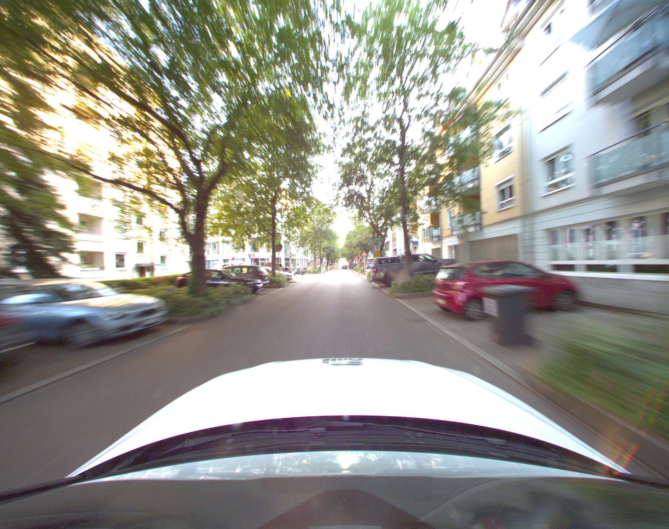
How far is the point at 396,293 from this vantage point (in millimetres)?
11087

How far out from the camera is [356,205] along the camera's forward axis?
1119 centimetres

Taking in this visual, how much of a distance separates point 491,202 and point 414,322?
1213 centimetres

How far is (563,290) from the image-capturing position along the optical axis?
6442mm

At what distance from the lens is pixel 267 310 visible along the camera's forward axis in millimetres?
8891

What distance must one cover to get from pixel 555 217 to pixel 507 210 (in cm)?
325

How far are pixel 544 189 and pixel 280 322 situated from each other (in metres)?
12.5

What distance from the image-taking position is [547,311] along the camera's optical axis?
6596mm

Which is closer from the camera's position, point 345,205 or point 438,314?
point 438,314

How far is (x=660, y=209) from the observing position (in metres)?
7.11

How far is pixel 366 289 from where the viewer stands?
14.8 meters

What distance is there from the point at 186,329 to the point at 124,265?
71.2ft

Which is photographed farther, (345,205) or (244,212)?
(244,212)

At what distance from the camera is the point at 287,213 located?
22.2m

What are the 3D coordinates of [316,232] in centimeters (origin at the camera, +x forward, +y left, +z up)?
(4339, 403, 527)

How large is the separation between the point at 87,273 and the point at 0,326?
21.0 m

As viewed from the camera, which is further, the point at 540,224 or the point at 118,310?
the point at 540,224

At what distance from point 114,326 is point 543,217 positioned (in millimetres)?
15293

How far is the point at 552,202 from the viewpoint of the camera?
418 inches

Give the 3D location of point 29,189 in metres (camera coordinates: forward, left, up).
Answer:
(10.92, 13.52, 3.15)

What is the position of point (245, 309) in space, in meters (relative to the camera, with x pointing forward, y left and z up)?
(9.33, 3.49, -1.71)

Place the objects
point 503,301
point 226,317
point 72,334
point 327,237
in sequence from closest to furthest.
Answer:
point 503,301
point 72,334
point 226,317
point 327,237

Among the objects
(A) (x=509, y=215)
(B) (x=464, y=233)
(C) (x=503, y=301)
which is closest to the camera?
(C) (x=503, y=301)
